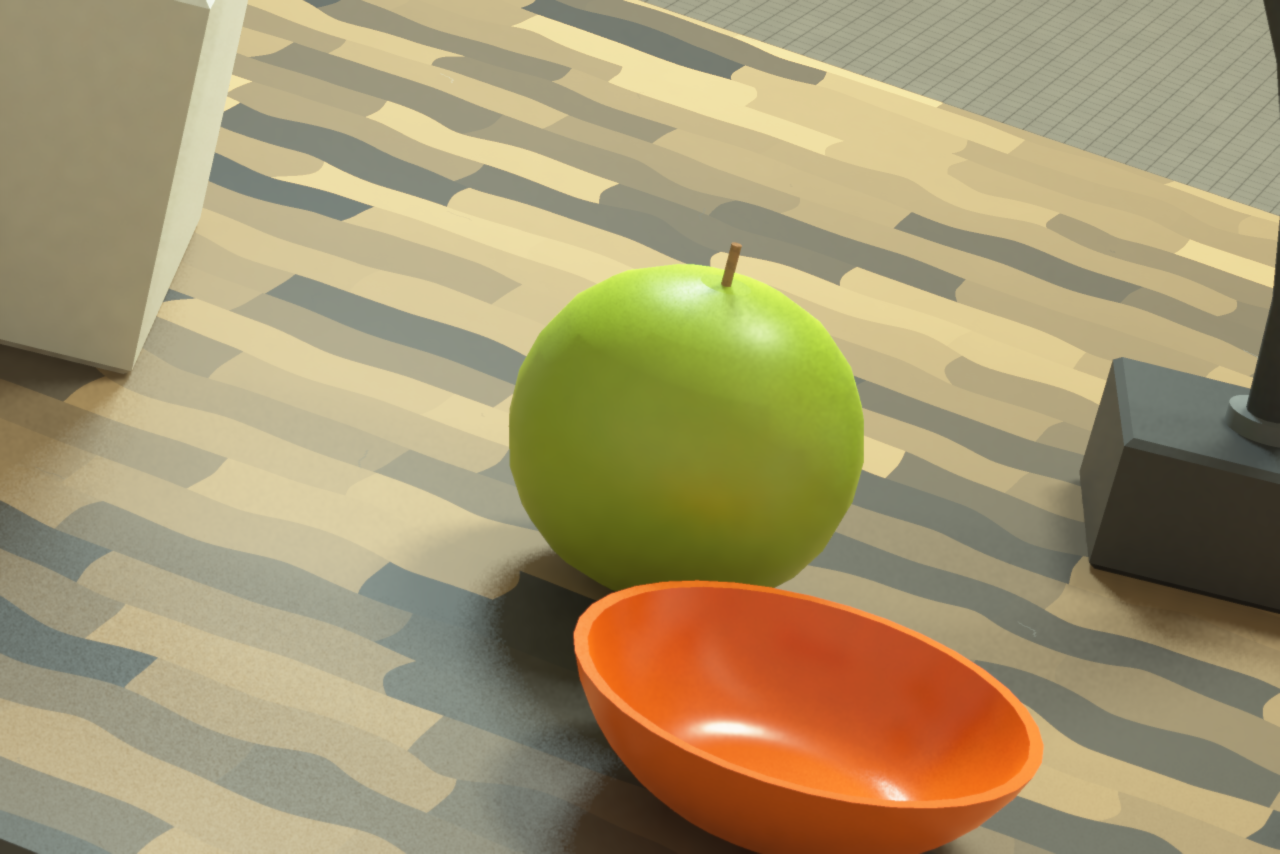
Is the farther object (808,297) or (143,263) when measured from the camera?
(808,297)

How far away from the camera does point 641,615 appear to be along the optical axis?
1024 millimetres

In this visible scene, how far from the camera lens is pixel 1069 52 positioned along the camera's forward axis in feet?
16.466

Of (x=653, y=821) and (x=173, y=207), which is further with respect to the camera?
(x=173, y=207)

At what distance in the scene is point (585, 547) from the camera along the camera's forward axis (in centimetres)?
107.0

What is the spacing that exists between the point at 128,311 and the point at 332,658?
0.152m

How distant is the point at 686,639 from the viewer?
3.389 ft

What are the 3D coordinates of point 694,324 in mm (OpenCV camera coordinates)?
(12, -23, 1062)

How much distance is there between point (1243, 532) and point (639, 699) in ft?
0.734

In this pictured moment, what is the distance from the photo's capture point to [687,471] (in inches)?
41.42

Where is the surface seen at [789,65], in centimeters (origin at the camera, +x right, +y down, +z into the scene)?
(4.9, -11.9, 153.8)

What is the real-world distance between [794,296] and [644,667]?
318 millimetres

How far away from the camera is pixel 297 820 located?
37.34 inches

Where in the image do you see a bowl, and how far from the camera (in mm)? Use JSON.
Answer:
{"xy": [800, 719], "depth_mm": 1036}

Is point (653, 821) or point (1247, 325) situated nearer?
point (653, 821)

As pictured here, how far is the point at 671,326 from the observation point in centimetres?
106.1

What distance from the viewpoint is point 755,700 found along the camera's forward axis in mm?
1036

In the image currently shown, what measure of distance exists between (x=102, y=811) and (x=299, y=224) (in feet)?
1.223
